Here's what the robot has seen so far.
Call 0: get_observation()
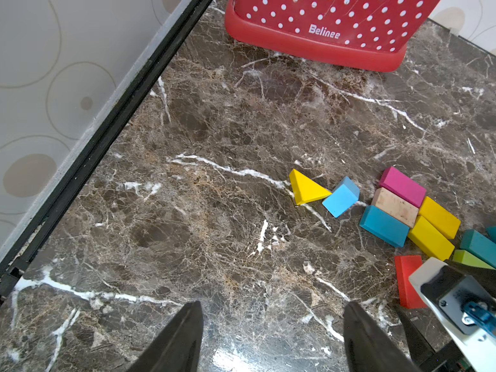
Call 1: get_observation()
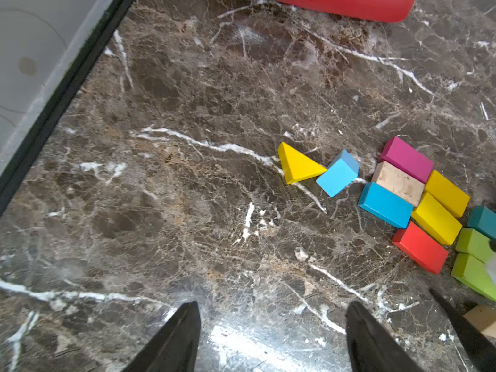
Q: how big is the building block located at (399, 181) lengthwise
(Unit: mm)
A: 66
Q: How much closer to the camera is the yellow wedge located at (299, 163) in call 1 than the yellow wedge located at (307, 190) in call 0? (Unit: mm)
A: 38
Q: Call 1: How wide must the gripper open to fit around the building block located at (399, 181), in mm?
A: 29
